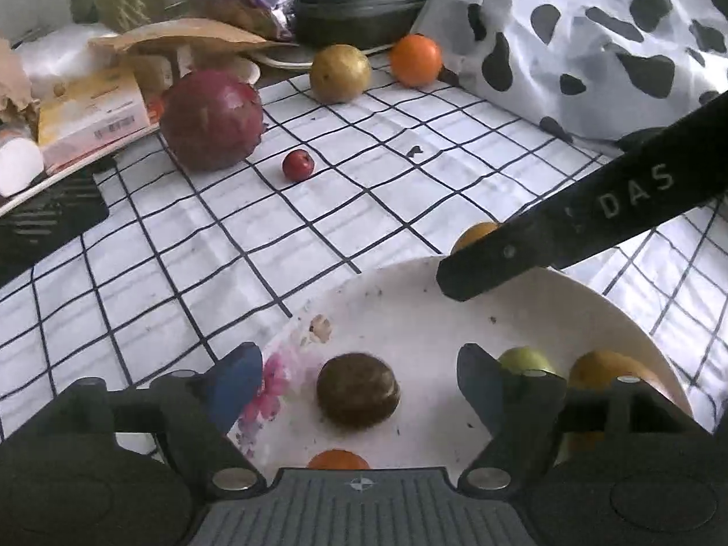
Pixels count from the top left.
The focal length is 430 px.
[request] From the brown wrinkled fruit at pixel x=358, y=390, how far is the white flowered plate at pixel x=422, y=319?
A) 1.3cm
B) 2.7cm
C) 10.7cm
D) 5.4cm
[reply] D)
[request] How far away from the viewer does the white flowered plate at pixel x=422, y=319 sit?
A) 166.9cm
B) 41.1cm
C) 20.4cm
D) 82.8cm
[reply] C)
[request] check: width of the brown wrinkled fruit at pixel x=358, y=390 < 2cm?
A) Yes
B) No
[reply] B)
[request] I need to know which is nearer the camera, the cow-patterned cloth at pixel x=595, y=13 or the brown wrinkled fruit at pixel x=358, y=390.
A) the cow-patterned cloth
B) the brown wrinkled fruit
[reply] B)
